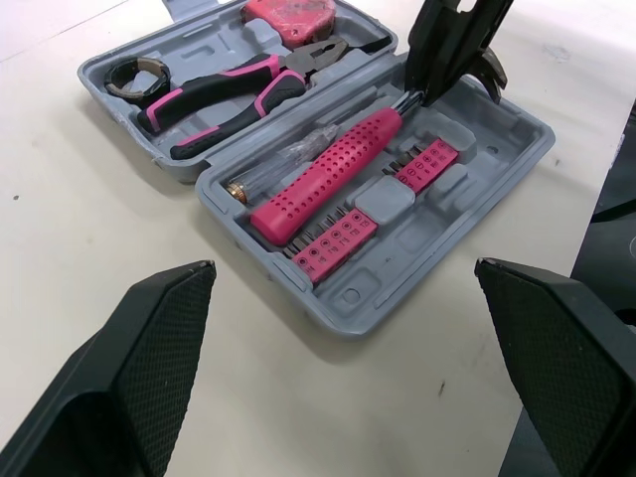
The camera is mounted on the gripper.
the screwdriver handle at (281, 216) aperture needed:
19 mm.
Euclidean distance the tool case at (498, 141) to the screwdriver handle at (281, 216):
156 mm.
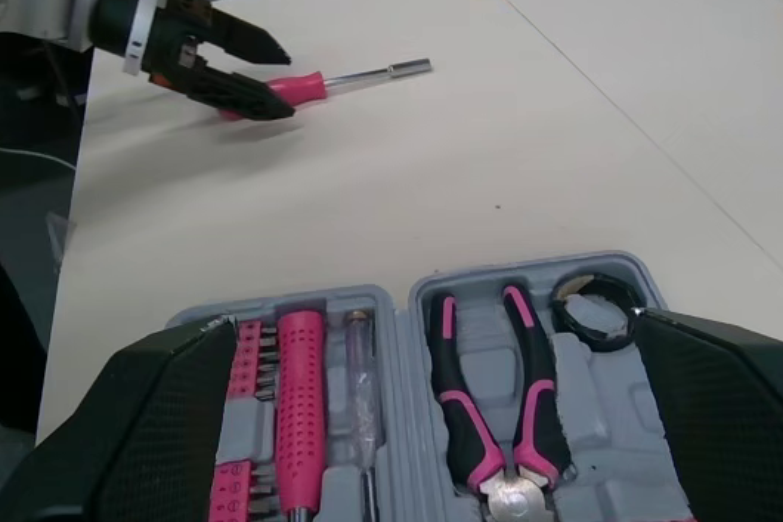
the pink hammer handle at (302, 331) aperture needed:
21 mm.
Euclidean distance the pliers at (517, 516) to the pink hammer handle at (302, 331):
135 mm.
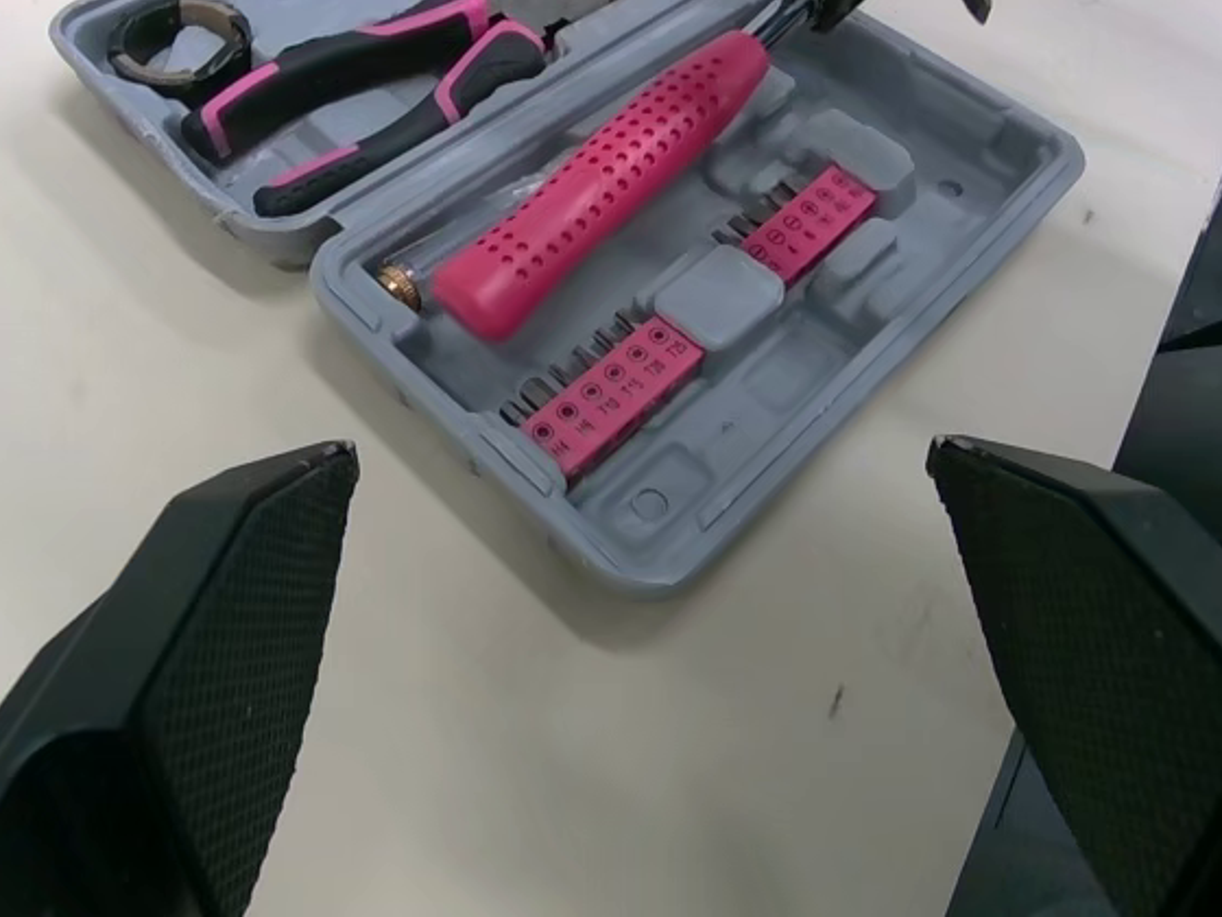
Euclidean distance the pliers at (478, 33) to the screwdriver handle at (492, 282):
120 mm.
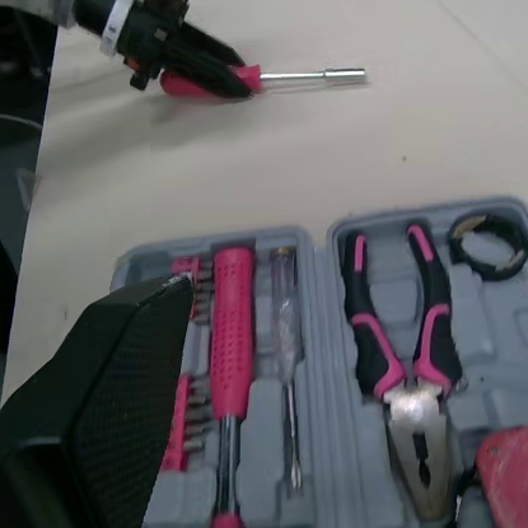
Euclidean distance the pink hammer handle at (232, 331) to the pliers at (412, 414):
102 mm.
